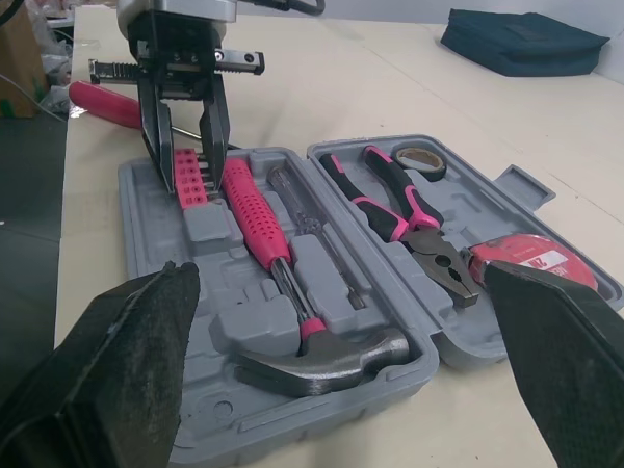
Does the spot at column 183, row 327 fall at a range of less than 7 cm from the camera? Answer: no
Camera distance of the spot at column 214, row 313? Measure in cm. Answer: 18.5 cm
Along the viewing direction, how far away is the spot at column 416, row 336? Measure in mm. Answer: 179 mm
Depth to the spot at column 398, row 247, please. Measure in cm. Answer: 22.8 cm
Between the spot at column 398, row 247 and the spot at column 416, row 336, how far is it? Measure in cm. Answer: 6.2 cm
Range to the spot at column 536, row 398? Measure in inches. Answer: 3.1 in
